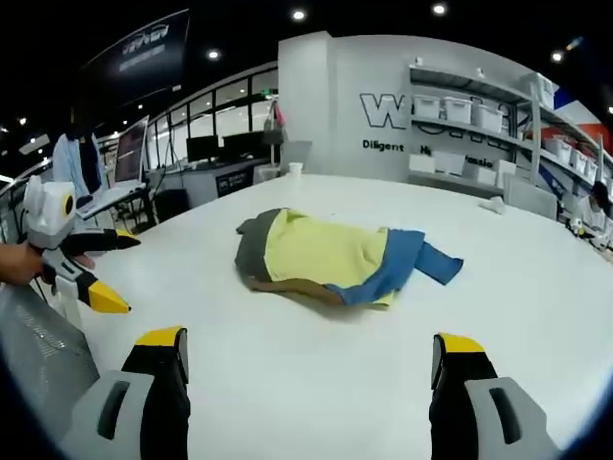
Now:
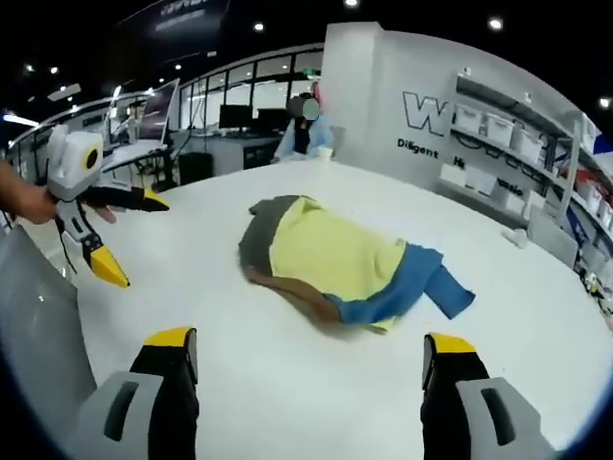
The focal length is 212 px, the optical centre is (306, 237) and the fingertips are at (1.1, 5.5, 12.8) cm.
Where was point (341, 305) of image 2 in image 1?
[341, 292]
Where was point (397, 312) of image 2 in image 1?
[394, 288]
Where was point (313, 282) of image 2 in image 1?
[311, 277]
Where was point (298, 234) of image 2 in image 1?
[287, 242]
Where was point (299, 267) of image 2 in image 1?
[295, 269]
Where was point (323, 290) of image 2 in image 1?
[322, 282]
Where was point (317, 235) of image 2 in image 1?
[305, 239]
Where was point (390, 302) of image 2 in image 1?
[385, 281]
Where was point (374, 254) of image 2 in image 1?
[361, 245]
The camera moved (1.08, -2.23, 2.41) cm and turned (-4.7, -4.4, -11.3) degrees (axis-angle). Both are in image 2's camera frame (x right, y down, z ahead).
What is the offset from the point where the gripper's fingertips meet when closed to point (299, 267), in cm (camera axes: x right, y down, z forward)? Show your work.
In image 1: (295, 269)
Lens distortion: small
Corrected for the turn = (295, 269) rotated by (4.7, 4.4, 11.3) degrees = (307, 250)
Disparity in y = 250 - 267 = -17 px
Pixels from centre = 250 - 237 = 13 px
Depth = (focal length * move down - pixels from centre * move ahead) / disparity = (212 * (-2.23) - 13 * 2.41) / (-17) = (-472.76 - 31.33) / (-17) = -504.09 / (-17) = 29.7 cm
Right of the camera = (x - centre x) * depth / focal length = (299 - 306) * 29.7 / 212 = -1.0 cm
Down from the camera = (y - centre y) * depth / focal length = (267 - 237) * 29.7 / 212 = 4.2 cm
From the fingertips = (right, down, depth) - fingertips = (-1.0, 4.2, 29.7) - (1.1, 5.5, 12.8) = (-2.1, -1.3, 16.9) cm
Between the fingers? no
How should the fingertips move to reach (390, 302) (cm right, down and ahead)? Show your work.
In image 1: (385, 281)
Lens distortion: too large to triangulate
Estimated depth: about 23.3 cm
Right of the camera: about 10.1 cm
Down from the camera: about 7.9 cm
From the fingertips = (right, down, depth) - fingertips = (10.1, 7.9, 23.3) - (1.1, 5.5, 12.8) = (9.0, 2.4, 10.5) cm
Between the fingers? no
